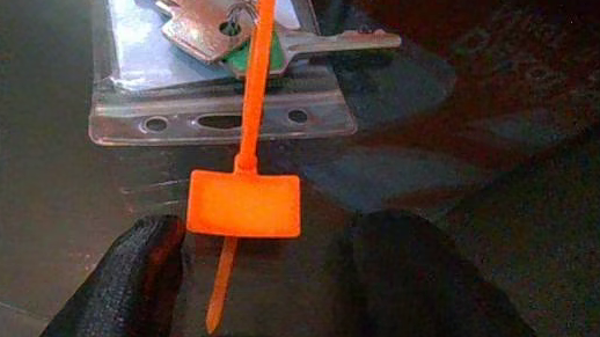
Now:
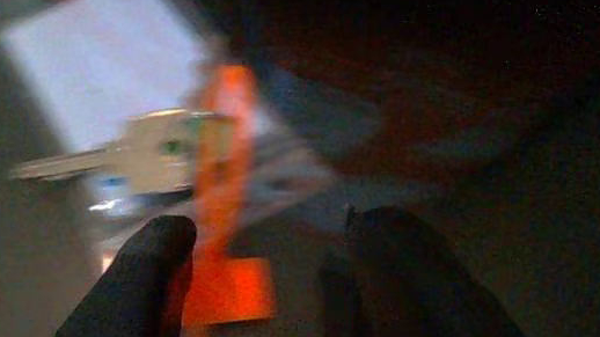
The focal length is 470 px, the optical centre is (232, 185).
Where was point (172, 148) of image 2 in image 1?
moved
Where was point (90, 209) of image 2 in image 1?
moved
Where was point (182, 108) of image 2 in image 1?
moved
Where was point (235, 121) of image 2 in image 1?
moved
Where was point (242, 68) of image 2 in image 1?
moved
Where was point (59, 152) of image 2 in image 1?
moved
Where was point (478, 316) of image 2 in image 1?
on the gripper
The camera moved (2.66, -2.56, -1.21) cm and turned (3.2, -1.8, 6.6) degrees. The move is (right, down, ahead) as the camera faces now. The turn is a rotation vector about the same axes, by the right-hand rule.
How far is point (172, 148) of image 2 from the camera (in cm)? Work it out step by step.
In image 1: it moved, so can't triangulate
Depth ≈ 14.3 cm
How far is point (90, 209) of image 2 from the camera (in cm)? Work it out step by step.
In image 1: it moved, so can't triangulate
Depth ≈ 13.9 cm
